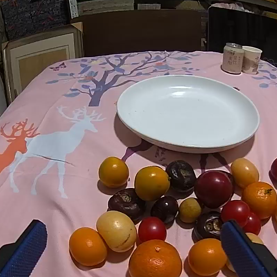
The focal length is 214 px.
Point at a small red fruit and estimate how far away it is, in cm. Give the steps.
Location: (152, 229)
Opposite edges: (138, 230), (166, 227)
Size in the image = √((166 − 138)² + (230 − 227)²) = 28 px
True size ≈ 2.8 cm
Distance from the camera = focal length × true size ÷ size in the image = 214 × 2.8 ÷ 28 = 21.4 cm
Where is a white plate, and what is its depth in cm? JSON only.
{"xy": [188, 113], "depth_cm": 38.6}
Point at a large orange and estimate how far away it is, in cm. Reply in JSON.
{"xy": [155, 264], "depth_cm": 15.9}
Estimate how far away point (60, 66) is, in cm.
68.1
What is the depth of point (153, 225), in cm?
20.4
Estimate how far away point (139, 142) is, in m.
0.34
